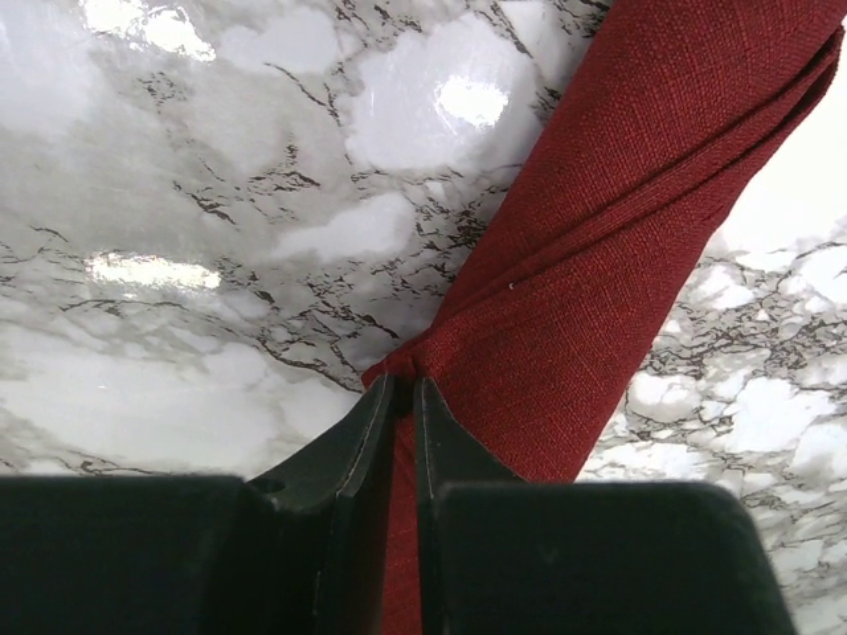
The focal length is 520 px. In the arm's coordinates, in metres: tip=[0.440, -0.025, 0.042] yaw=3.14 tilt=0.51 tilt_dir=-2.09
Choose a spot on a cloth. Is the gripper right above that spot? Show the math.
Cloth: pixel (690, 91)
Going straight down, the gripper lands at: (399, 376)
Error right in the picture ≈ 0.076 m
Error up in the picture ≈ 0.078 m
Picture right, in the arm's axes = (cos(yaw), sin(yaw)) = (cos(3.14), sin(3.14)) = (-1.000, 0.002)
Picture up, in the arm's axes = (-sin(yaw), cos(yaw)) = (-0.002, -1.000)
Move = error right · picture right + error up · picture up = 0.076 · (-1.000, 0.002) + 0.078 · (-0.002, -1.000) = (-0.076, -0.078) m
New position = tip + move = (0.440, -0.025) + (-0.076, -0.078) = (0.364, -0.103) m
Distance to move = √((-0.076)² + (-0.078)²) = 0.109 m
Lined up (within 0.02 m)? 0.109 ≥ 0.02, so no
